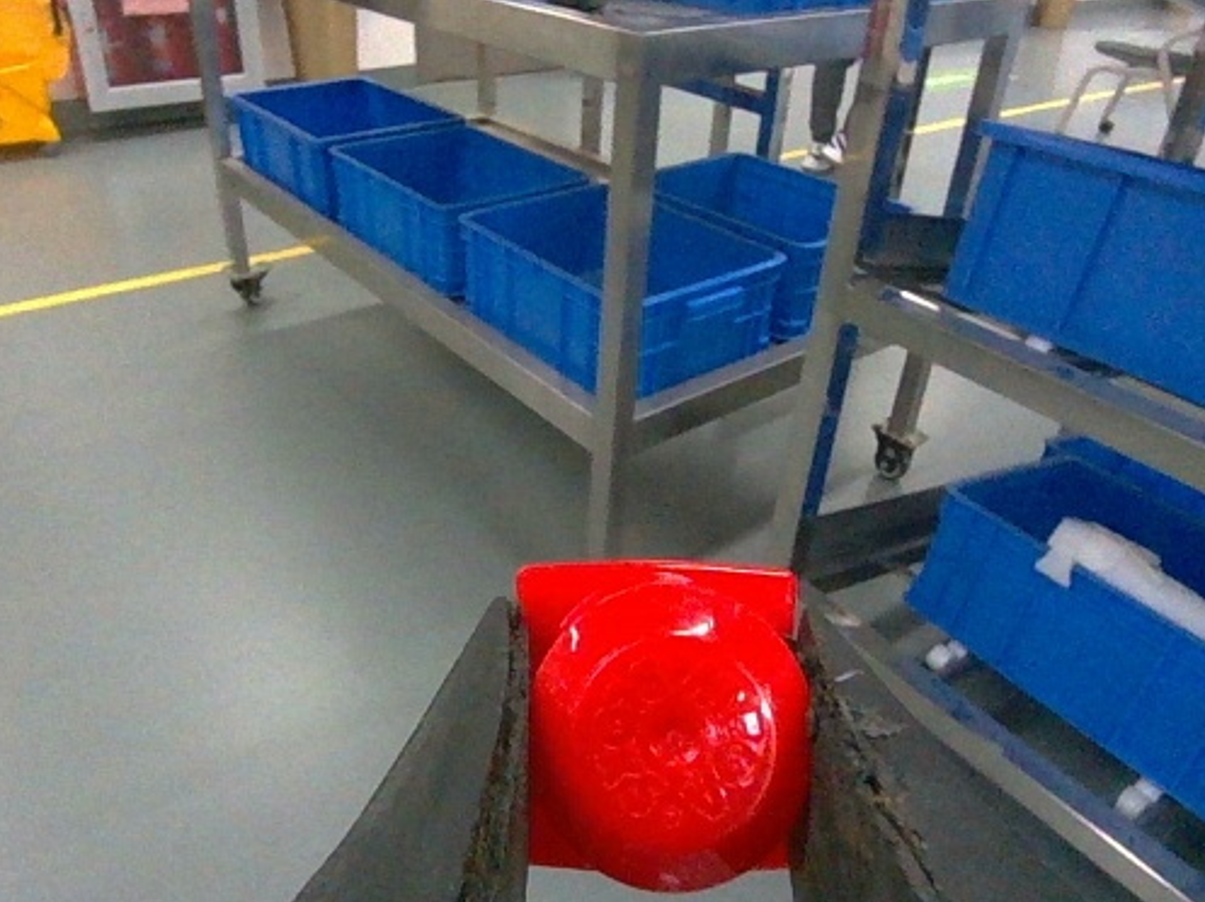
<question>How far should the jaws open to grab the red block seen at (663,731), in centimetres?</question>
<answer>2.4 centimetres</answer>
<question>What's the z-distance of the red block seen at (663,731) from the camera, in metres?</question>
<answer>0.084 metres</answer>
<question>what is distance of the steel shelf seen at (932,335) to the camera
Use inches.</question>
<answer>38.0 inches</answer>
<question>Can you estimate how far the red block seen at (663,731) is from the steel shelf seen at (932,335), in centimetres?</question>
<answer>96.0 centimetres</answer>
